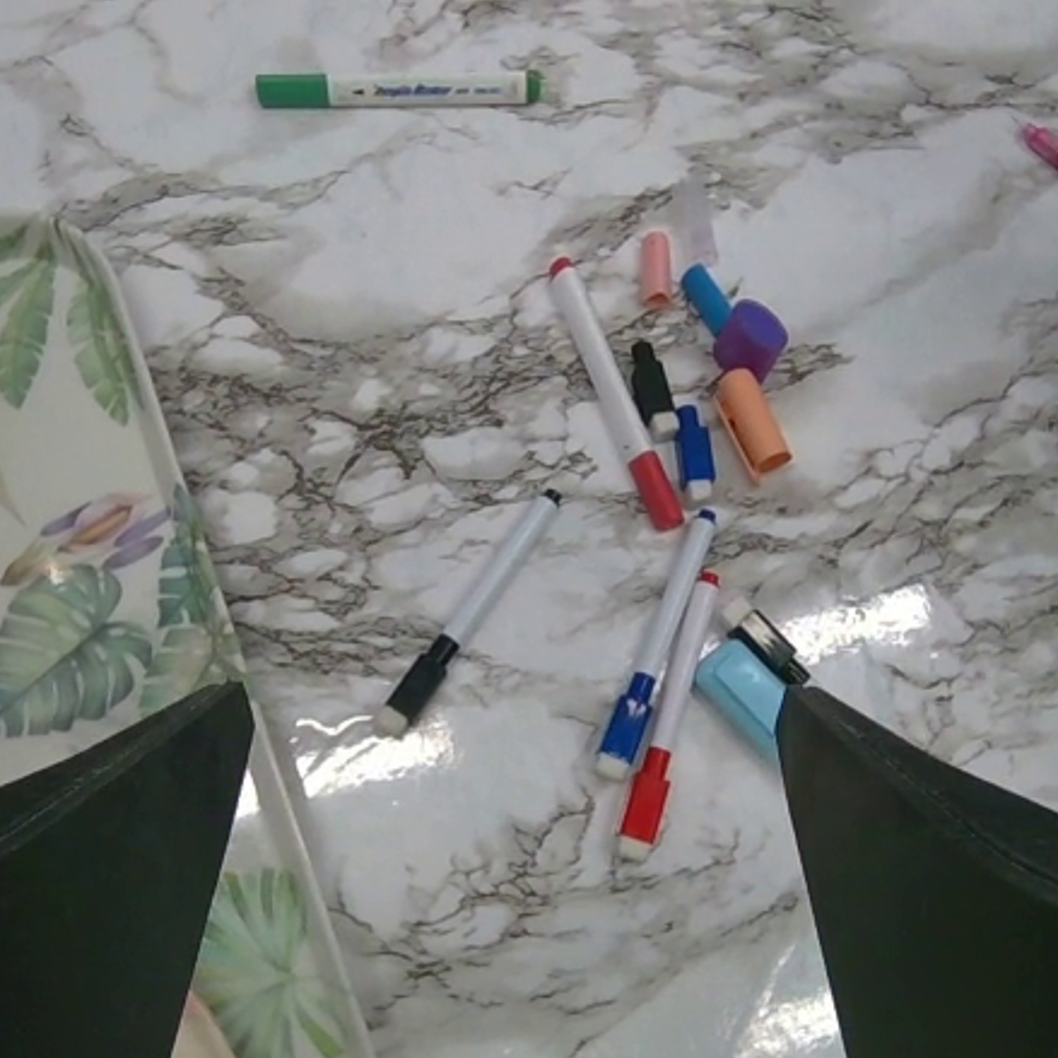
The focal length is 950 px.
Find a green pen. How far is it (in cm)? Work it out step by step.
Pixel: (283, 92)
Opposite edges: (256, 92), (541, 87)
Span in pixels = √((541 − 256)² + (92 − 87)²) = 285 px
Physical span ≈ 12.4 cm
Depth = focal length × physical span / span in pixels = 950 × 12.4 / 285 = 41.3 cm
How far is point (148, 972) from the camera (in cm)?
11.3
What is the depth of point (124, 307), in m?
0.361
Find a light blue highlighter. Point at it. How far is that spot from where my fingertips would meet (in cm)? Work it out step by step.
Where the fingertips would meet: pixel (513, 706), depth ≈ 14.9 cm
Light blue highlighter: pixel (736, 683), depth ≈ 34.5 cm
Forward = object depth − fingertip depth = 34.5 − 14.9 = 19.6 cm
Right of the fingertips ≈ 7.3 cm
Down from the fingertips ≈ 1.6 cm
Straight-line distance = √(forward² + right² + down²) = √(19.6² + 7.3² + 1.6²) = 21.0 cm
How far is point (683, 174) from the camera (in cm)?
41.9
